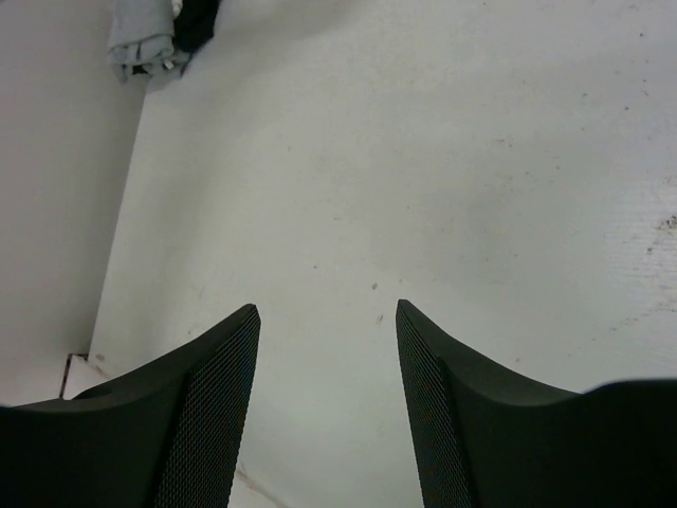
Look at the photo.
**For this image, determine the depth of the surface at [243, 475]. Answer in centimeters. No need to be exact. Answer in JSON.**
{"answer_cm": 40}

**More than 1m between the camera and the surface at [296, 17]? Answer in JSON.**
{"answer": false}

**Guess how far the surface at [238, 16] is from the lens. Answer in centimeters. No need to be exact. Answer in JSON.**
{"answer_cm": 55}

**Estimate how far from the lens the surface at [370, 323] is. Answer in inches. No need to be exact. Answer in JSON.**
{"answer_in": 13}

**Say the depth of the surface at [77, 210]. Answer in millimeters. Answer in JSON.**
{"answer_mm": 699}

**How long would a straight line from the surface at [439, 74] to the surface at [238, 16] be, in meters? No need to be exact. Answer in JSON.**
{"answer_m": 0.35}

